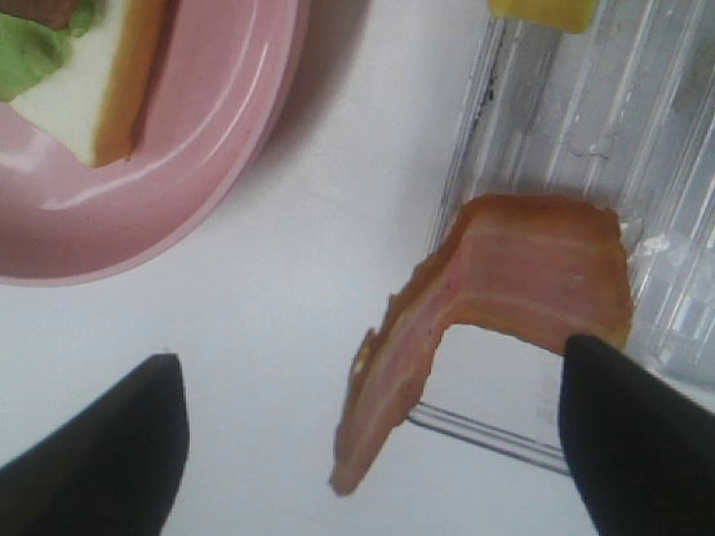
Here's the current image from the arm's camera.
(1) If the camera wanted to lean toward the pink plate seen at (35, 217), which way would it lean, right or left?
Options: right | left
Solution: left
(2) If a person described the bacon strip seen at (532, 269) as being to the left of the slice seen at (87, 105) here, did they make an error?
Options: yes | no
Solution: yes
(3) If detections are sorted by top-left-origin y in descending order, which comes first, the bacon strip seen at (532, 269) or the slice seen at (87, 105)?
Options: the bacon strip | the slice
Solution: the bacon strip
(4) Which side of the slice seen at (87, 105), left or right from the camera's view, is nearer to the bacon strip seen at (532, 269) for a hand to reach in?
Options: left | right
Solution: right
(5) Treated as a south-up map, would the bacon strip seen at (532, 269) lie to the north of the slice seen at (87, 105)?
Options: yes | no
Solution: yes
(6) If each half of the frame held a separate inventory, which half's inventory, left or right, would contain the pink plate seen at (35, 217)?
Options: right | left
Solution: left
